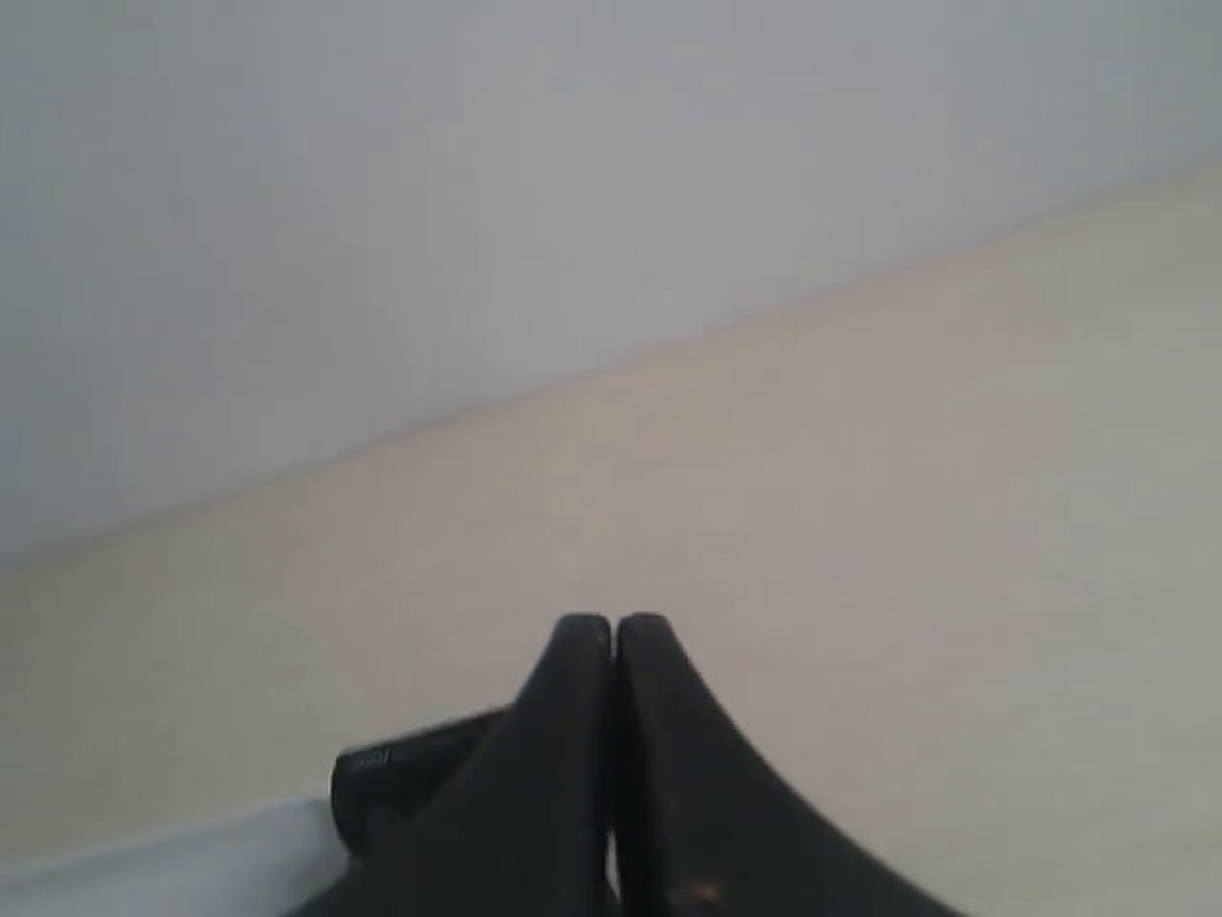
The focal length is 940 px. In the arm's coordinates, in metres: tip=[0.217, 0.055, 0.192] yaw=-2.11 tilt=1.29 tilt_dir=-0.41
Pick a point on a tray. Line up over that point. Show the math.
Tray: pixel (172, 870)
Spot straight below the gripper: below the image
Offset right in the image ≈ -0.286 m
Offset up in the image ≈ 0.127 m
Image right, in the arm's axes = (cos(yaw), sin(yaw)) = (cos(-2.11), sin(-2.11)) = (-0.513, -0.858)
Image up, in the arm's axes = (-sin(yaw), cos(yaw)) = (0.858, -0.513)
Move = offset right * image right + offset up * image up = -0.286 * (-0.513, -0.858) + 0.127 * (0.858, -0.513) = (0.256, 0.180) m
New position = tip + move = (0.217, 0.055) + (0.256, 0.180) = (0.473, 0.235) m
Length of the move = sqrt(0.256^2 + 0.180^2) = 0.313 m
Already lined up (within 0.02 m)? 0.313 >= 0.02, so no
